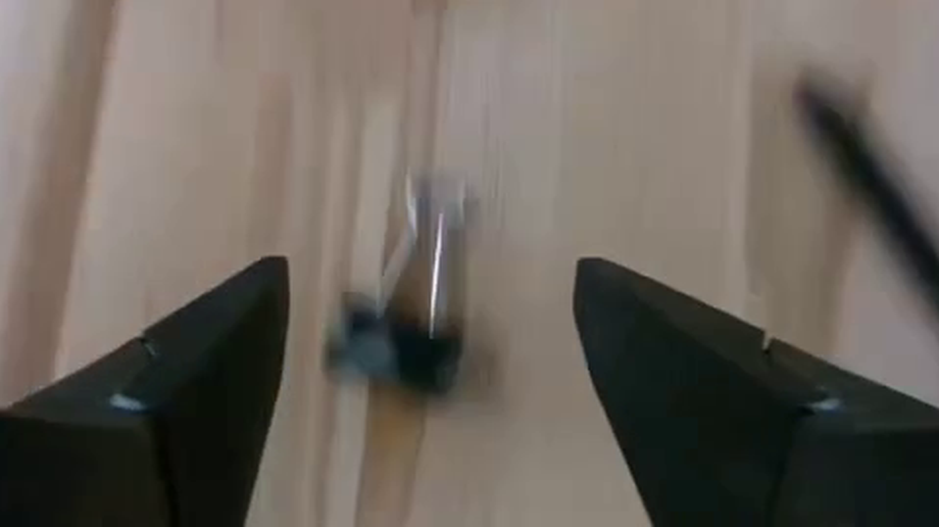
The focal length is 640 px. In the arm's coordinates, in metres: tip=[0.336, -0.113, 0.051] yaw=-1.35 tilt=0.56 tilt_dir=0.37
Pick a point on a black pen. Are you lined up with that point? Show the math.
Black pen: at (904, 243)
Where the gripper would land: (449, 298)
Gap right in the image ≈ 0.121 m
Gap up in the image ≈ 0.014 m
Image right, in the arm's axes = (cos(yaw), sin(yaw)) = (cos(-1.35), sin(-1.35)) = (0.219, -0.976)
Image up, in the arm's axes = (-sin(yaw), cos(yaw)) = (0.976, 0.219)
Move = gap right × image right + gap up × image up = 0.121 × (0.219, -0.976) + 0.014 × (0.976, 0.219) = (0.040, -0.115) m
Target = tip + move = (0.336, -0.113) + (0.040, -0.115) = (0.376, -0.228) m
Distance to move = √(0.040² + (-0.115)²) = 0.122 m
Lined up (within 0.02 m)? 0.122 ≥ 0.02, so no
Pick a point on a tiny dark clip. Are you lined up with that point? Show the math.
Tiny dark clip: at (410, 322)
Where the gripper would land: (449, 298)
Gap right in the image ≈ -0.011 m
Gap up in the image ≈ -0.006 m
Image right, in the arm's axes = (cos(yaw), sin(yaw)) = (cos(-1.35), sin(-1.35)) = (0.219, -0.976)
Image up, in the arm's axes = (-sin(yaw), cos(yaw)) = (0.976, 0.219)
Move = gap right × image right + gap up × image up = -0.011 × (0.219, -0.976) + (-0.006) × (0.976, 0.219) = (-0.008, 0.009) m
Target = tip + move = (0.336, -0.113) + (-0.008, 0.009) = (0.328, -0.104) m
Distance to move = √((-0.008)² + 0.009²) = 0.012 m
Lined up (within 0.02 m)? 0.012 < 0.02, so yes
